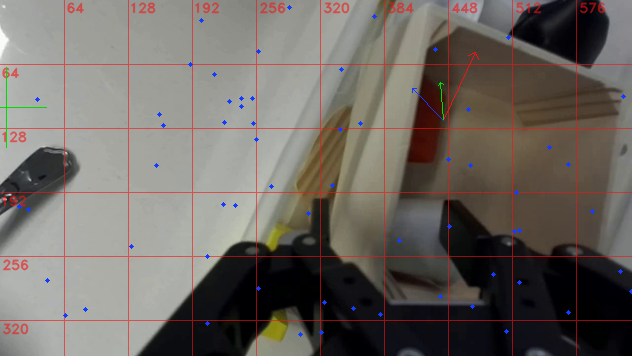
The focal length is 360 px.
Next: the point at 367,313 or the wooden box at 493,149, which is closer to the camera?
Going with the point at 367,313.
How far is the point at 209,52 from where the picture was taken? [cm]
The camera is 22.8 cm from the point at 209,52.
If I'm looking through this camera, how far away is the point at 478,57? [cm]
Its depth is about 20.0 cm.
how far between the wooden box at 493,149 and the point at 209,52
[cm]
20.2 cm or so.
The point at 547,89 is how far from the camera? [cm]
I'd estimate 22.1 cm.
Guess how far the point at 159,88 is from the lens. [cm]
Depth: 22.3 cm.
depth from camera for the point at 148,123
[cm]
The camera is 22.4 cm from the point at 148,123.
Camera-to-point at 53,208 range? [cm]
Roughly 21.7 cm from the viewpoint.
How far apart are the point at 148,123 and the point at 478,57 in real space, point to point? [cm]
Around 19.7 cm.
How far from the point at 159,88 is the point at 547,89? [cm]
They're about 23.8 cm apart.
